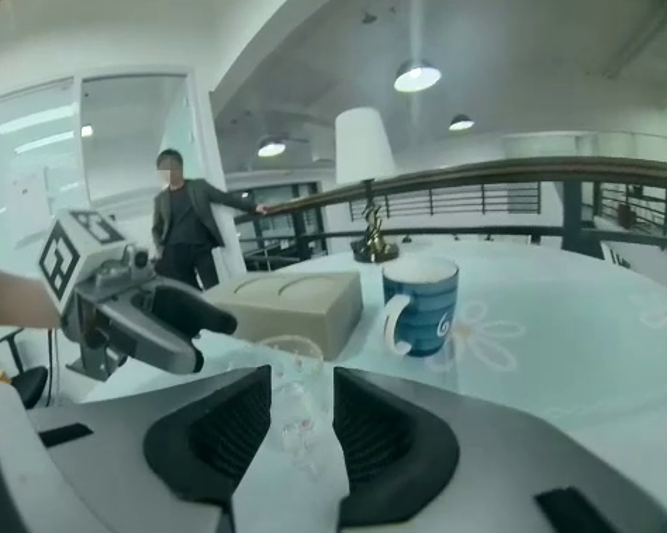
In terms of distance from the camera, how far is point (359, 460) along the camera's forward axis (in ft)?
0.221

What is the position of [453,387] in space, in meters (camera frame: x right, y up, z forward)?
(0.114, -0.110, 0.172)

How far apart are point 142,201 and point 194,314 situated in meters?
4.509

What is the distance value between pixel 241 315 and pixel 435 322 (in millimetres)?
234

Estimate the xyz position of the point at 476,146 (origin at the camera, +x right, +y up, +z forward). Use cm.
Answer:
(334.1, 270.6, 416.2)

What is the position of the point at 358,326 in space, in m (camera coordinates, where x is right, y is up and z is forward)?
(0.035, -0.084, 0.294)

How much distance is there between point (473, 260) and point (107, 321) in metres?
0.598

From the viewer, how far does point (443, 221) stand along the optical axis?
5277 mm

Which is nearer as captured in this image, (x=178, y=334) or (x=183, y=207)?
(x=178, y=334)

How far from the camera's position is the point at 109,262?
129mm

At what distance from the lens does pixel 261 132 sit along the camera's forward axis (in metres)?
4.230

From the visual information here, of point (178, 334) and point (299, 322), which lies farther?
point (299, 322)

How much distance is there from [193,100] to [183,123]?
0.240m

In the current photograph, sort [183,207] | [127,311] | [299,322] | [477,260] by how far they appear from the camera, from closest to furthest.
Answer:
[127,311]
[299,322]
[477,260]
[183,207]

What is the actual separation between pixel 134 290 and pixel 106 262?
0.121ft

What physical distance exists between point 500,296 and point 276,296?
340 millimetres

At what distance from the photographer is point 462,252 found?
1.701 ft

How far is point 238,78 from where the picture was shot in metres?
1.287

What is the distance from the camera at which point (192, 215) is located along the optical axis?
4.616ft

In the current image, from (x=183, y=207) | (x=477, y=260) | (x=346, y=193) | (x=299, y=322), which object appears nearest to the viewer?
(x=299, y=322)

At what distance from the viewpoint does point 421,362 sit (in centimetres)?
21.1

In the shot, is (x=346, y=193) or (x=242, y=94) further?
(x=242, y=94)

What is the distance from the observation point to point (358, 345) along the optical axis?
0.838 feet
